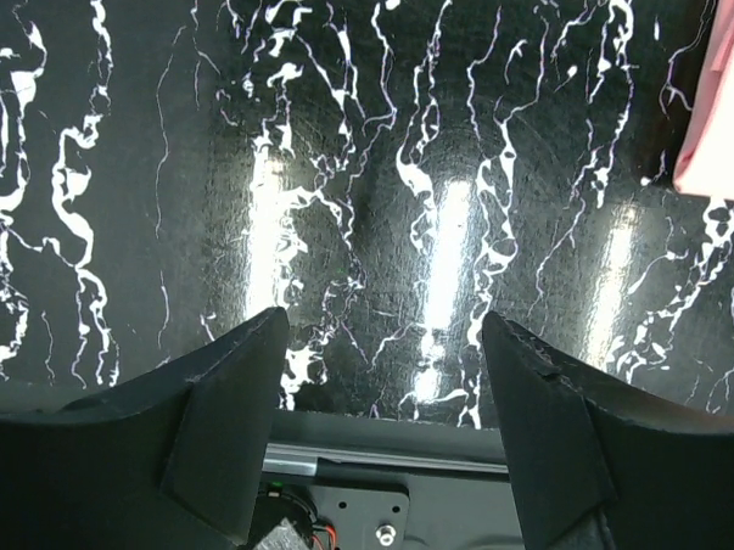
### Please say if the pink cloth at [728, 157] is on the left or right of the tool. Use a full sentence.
To reach the pink cloth at [728, 157], the hand has to go right.

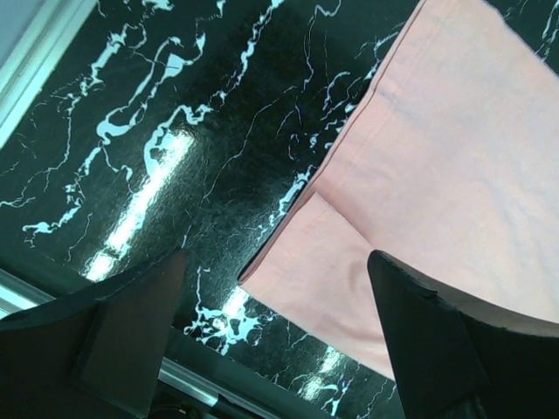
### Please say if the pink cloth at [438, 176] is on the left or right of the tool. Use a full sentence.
To reach the pink cloth at [438, 176], the hand has to go right.

